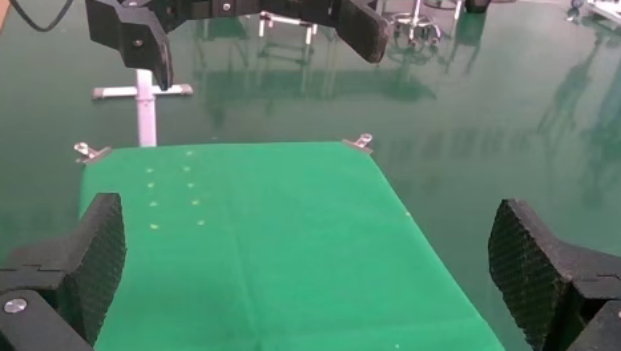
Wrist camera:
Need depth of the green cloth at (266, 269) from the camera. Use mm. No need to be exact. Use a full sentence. The green cloth at (266, 269) appears at a camera distance of 975mm.
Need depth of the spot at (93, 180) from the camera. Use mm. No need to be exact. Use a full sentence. The spot at (93, 180) appears at a camera distance of 1190mm.
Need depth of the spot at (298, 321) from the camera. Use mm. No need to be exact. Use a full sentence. The spot at (298, 321) appears at a camera distance of 880mm.
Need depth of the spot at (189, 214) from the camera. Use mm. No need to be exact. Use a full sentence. The spot at (189, 214) appears at a camera distance of 1099mm.
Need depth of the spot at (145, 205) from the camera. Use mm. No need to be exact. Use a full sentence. The spot at (145, 205) appears at a camera distance of 1117mm.
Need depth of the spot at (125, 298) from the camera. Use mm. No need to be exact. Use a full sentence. The spot at (125, 298) appears at a camera distance of 903mm.
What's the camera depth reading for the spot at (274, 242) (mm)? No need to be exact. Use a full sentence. The spot at (274, 242) has a depth from the camera of 1035mm.
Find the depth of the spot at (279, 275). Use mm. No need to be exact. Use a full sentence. Seen from the camera, the spot at (279, 275) lies at a depth of 963mm.
